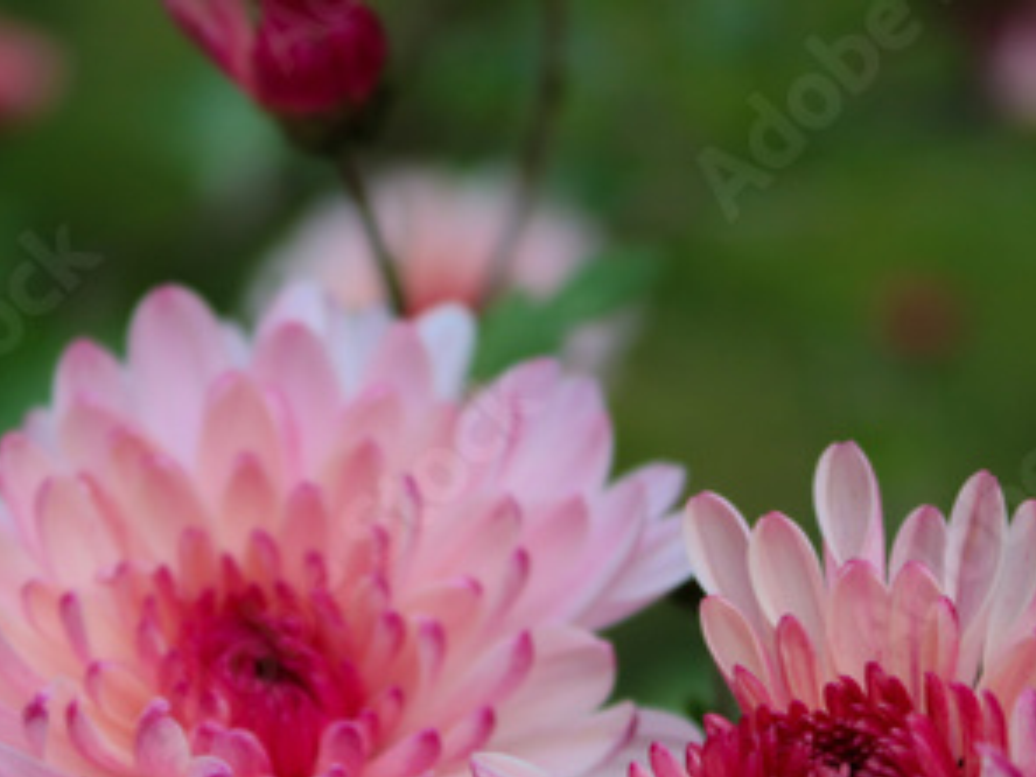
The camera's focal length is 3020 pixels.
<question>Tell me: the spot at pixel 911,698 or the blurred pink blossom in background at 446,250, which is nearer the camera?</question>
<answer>the spot at pixel 911,698</answer>
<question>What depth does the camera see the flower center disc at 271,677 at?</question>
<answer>0.247 meters</answer>
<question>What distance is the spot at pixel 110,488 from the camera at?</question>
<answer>0.253 meters</answer>
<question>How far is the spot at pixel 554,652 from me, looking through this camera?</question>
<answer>0.232 meters</answer>
